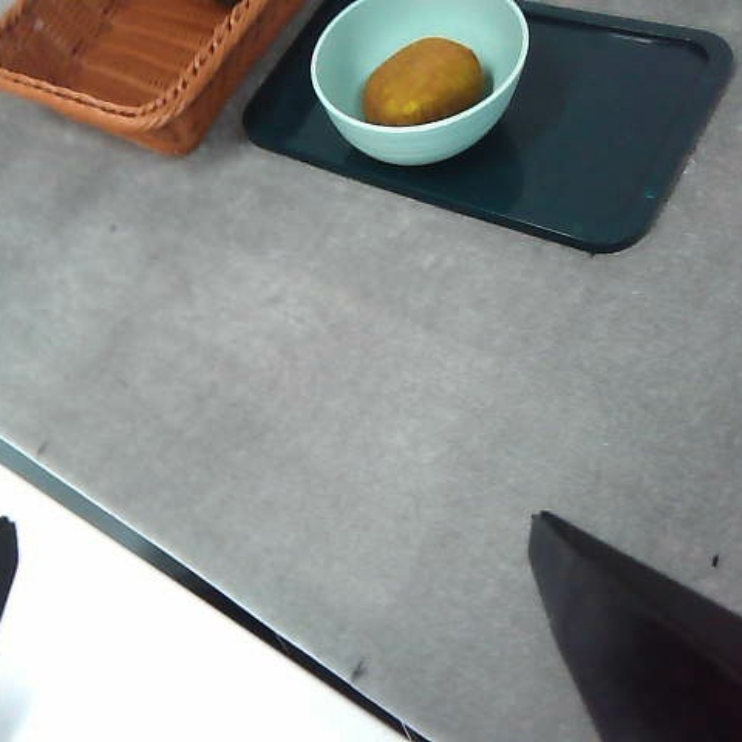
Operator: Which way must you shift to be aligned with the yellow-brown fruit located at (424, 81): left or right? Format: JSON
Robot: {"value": "right"}
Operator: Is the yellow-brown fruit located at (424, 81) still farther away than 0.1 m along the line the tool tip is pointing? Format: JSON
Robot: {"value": true}
